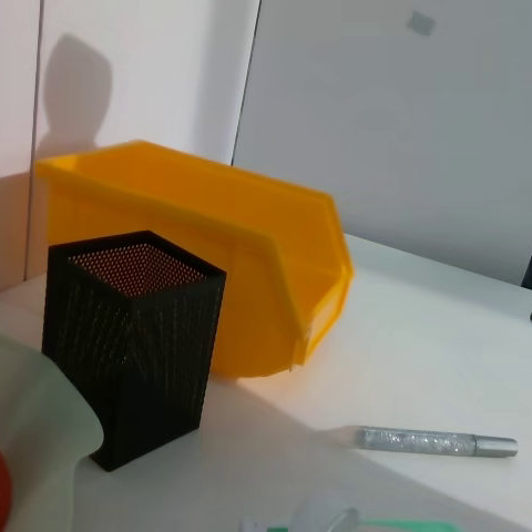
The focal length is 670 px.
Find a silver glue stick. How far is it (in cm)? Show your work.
Pixel: (438, 443)
Endpoints: (321, 434), (518, 449)
Apparent size = √((518 − 321)² + (449 − 434)²) = 198 px
True size ≈ 13.5 cm
Depth = focal length × true size / apparent size = 670 × 13.5 / 198 = 45.7 cm
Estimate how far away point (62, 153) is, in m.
0.56
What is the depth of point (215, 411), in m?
0.45
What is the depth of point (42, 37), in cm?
49.6
